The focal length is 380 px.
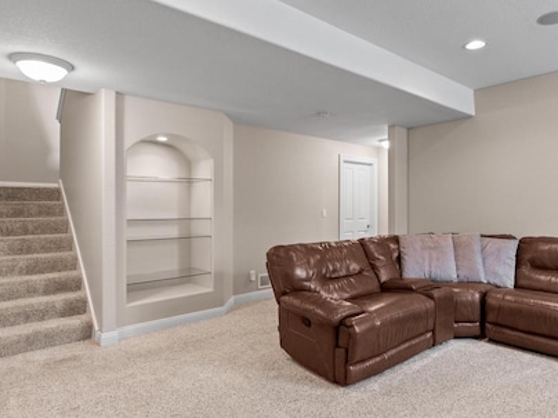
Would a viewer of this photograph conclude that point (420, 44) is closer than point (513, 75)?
Yes

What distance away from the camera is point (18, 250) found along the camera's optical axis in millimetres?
4452

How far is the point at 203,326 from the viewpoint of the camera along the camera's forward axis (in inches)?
165

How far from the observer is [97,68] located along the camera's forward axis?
3253mm

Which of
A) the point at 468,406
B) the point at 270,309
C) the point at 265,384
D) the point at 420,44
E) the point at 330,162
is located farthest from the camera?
the point at 330,162

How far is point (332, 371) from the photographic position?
8.72 feet

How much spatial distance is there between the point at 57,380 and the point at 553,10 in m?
4.55

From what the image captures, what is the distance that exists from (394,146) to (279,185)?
1768mm

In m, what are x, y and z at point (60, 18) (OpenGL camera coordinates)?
(-1.30, 1.14, -2.41)

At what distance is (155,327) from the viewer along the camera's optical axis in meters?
4.11

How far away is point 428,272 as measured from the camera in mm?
3876

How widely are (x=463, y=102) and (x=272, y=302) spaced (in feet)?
11.5

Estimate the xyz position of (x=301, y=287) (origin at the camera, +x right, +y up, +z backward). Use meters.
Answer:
(0.21, -0.67, -3.22)

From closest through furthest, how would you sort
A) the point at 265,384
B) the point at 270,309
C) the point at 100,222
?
1. the point at 265,384
2. the point at 100,222
3. the point at 270,309

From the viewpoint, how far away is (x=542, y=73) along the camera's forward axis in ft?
12.7

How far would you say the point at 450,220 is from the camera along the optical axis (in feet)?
15.6

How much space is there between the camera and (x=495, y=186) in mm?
4327

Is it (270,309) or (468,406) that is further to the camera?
(270,309)

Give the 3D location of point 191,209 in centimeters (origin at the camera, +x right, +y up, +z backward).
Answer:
(-110, 0, -500)

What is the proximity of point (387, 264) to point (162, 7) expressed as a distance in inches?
118

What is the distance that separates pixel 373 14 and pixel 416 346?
2662 mm

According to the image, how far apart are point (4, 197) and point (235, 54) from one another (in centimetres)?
408

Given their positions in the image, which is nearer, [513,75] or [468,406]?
[468,406]
